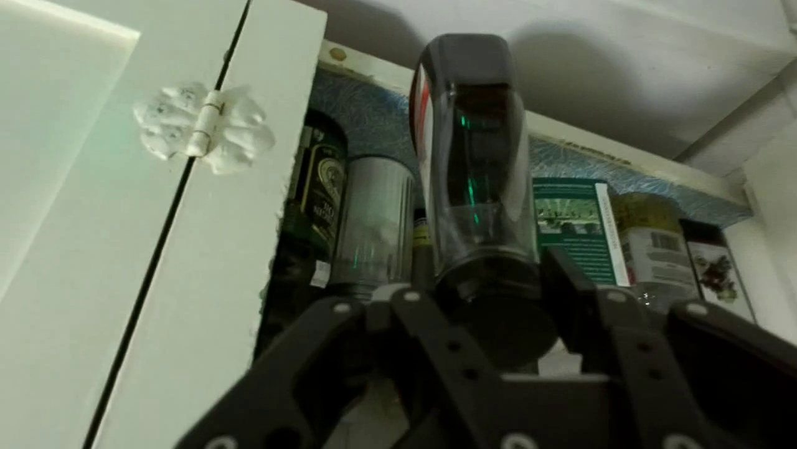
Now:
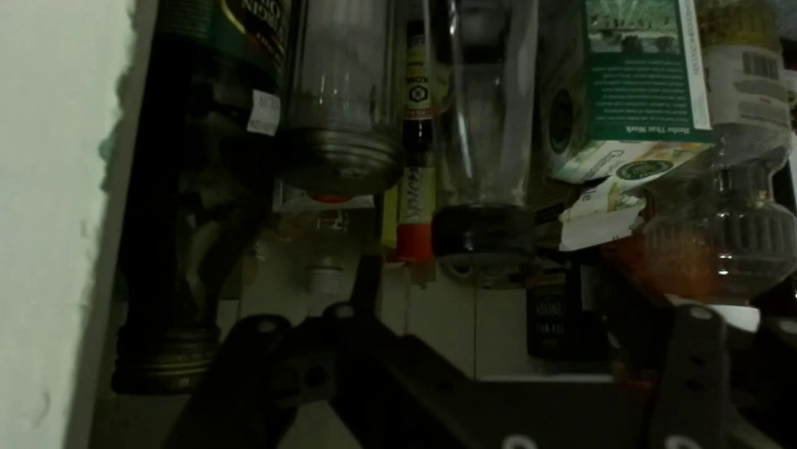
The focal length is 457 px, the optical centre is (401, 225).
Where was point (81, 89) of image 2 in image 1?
[253, 266]
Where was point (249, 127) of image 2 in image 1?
[311, 283]
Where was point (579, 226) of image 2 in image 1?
[550, 361]
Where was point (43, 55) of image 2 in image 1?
[239, 251]
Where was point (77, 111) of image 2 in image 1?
[251, 276]
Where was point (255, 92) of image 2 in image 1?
[317, 261]
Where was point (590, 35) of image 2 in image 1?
[539, 222]
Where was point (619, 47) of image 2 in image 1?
[559, 230]
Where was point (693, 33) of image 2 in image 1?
[611, 221]
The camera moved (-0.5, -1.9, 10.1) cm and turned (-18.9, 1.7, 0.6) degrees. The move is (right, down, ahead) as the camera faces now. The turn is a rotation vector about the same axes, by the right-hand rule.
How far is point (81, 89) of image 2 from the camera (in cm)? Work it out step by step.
Same point in image 1: (253, 266)
Lens distortion: small
Corrected for the turn = (253, 266) rotated by (18.9, -1.7, -0.6) degrees = (233, 114)
Shift in x = 233 - 81 = 152 px
Pixels from centre = 233 - 401 = -168 px
Depth = (focal length × move right - pixels from centre × move ahead) / shift = (457 × (-0.5) - (-168) × 10.1) / 152 = (-228.5 - (-1696.8)) / 152 = 1468.3 / 152 = 9.7 cm
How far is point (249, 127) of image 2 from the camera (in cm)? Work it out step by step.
Same point in image 1: (311, 283)
Lens distortion: small
Corrected for the turn = (311, 283) rotated by (18.9, -1.7, -0.6) degrees = (295, 132)
Shift in x = 295 - 249 = 46 px
Pixels from centre = 295 - 401 = -106 px
Depth = (focal length × move right - pixels from centre × move ahead) / shift = (457 × (-0.5) - (-106) × 10.1) / 46 = (-228.5 - (-1070.6)) / 46 = 842.1 / 46 = 18.3 cm
